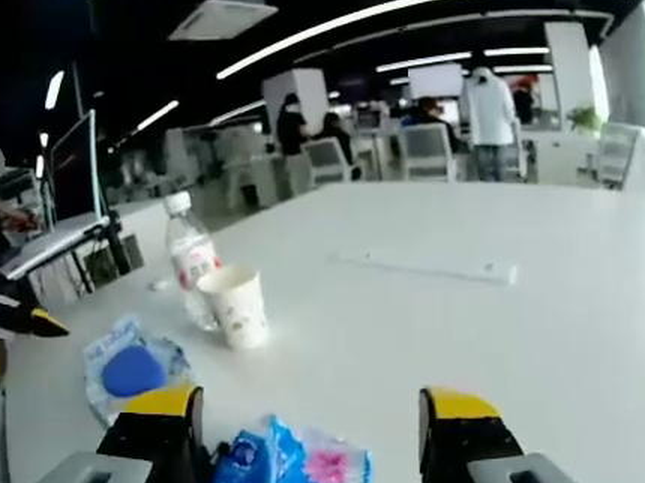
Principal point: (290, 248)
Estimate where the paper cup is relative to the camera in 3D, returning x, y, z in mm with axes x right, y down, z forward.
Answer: (-64, 78, 330)
